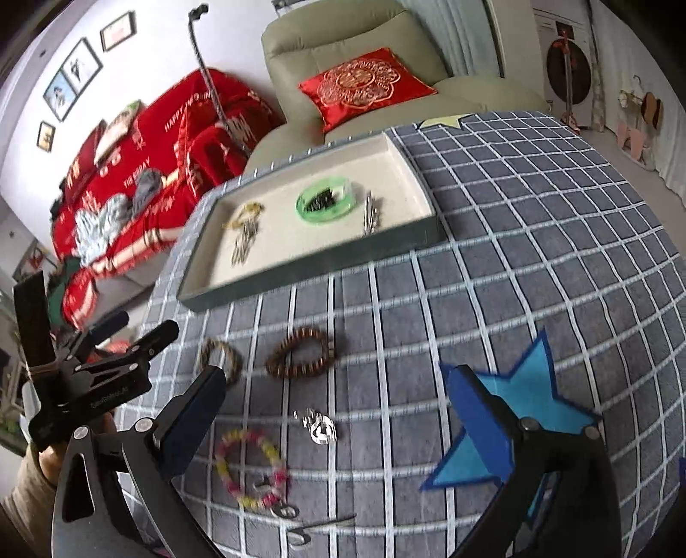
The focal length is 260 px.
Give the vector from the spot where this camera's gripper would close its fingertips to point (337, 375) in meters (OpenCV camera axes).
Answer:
(0.000, 0.025, 0.063)

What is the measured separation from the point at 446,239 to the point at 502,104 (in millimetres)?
660

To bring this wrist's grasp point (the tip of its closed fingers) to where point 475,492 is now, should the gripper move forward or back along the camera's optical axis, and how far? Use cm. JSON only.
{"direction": "back", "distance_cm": 1.8}

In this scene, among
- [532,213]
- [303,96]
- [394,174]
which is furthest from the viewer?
[303,96]

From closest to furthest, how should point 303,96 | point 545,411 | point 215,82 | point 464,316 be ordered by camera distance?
point 545,411 < point 464,316 < point 303,96 < point 215,82

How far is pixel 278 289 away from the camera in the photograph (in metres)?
0.26

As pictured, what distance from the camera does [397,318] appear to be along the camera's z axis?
0.20 meters

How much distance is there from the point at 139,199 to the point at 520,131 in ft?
5.56

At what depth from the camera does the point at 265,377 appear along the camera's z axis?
0.21 meters

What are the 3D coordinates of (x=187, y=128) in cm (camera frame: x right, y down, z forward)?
(-59.8, -66.3, 78.8)

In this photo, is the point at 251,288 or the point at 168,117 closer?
the point at 251,288

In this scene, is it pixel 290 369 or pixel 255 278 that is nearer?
pixel 290 369

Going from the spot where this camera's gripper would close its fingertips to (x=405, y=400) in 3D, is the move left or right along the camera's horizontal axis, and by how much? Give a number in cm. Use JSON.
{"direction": "right", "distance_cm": 4.6}

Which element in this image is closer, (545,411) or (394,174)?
(545,411)

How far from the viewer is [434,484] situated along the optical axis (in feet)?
0.41

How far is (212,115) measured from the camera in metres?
0.87

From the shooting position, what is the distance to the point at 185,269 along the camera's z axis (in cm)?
29.8

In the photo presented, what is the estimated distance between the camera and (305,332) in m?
0.20

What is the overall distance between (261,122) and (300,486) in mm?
1484

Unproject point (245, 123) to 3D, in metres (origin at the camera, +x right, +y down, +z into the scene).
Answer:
(-0.429, -0.809, 1.017)

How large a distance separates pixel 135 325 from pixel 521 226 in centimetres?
191.7

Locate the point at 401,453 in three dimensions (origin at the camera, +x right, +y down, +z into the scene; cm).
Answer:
(4.3, 10.3, 14.4)

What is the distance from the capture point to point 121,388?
11.5 cm

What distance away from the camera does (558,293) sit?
0.506 ft

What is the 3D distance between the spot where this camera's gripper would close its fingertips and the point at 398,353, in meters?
0.07

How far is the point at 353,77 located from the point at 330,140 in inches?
12.80

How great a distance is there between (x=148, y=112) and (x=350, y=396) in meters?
1.87
